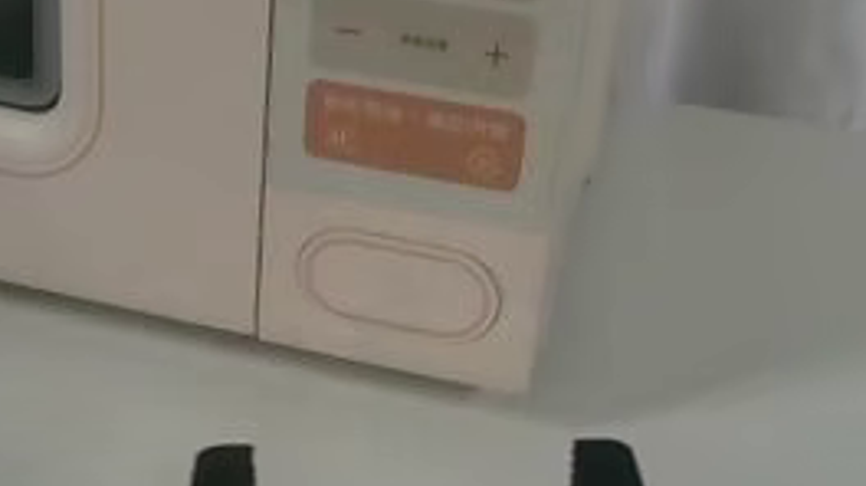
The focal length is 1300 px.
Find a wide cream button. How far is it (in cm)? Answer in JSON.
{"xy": [372, 280], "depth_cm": 35.9}
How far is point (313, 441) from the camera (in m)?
0.36
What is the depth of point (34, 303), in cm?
40.7
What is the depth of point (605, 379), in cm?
39.4
